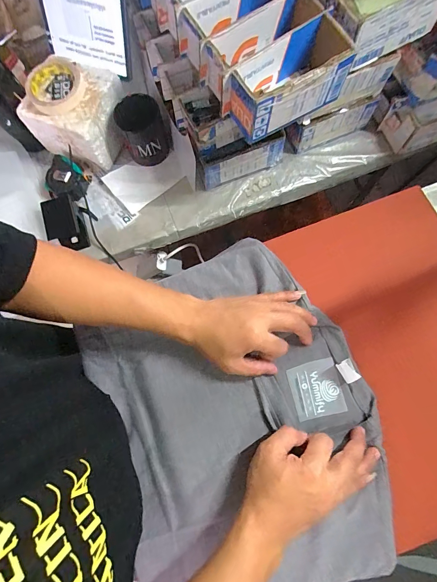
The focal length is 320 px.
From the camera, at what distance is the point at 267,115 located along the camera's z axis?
0.412 meters

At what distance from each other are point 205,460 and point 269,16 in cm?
58.3

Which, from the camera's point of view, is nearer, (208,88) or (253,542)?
(253,542)

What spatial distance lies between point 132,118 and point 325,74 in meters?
0.325

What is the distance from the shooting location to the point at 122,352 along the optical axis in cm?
43.2

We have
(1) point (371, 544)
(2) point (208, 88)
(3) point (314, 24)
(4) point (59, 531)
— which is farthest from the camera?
(2) point (208, 88)

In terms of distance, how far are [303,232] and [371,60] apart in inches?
11.33

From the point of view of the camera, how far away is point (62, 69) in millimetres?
559

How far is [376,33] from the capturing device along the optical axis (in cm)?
44.5

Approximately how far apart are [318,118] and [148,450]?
0.586m

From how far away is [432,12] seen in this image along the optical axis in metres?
0.455

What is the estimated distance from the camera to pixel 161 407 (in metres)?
0.413

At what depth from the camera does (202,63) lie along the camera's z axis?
0.435 metres

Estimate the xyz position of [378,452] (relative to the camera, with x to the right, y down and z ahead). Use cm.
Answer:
(18.6, 18.8, 37.4)

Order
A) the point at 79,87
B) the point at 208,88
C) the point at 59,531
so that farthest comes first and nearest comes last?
the point at 79,87
the point at 208,88
the point at 59,531

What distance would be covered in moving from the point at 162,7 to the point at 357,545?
73.7 centimetres

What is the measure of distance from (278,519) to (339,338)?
8.32 inches

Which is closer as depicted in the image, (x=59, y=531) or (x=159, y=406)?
(x=59, y=531)

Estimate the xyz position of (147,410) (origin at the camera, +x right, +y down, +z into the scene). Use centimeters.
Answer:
(-9.2, 15.5, 41.9)

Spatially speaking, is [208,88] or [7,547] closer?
[7,547]

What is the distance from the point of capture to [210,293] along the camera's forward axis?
436mm

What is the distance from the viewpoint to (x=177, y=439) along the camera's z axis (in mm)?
401

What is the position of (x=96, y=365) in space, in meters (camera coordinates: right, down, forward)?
(-0.165, 0.101, 0.437)
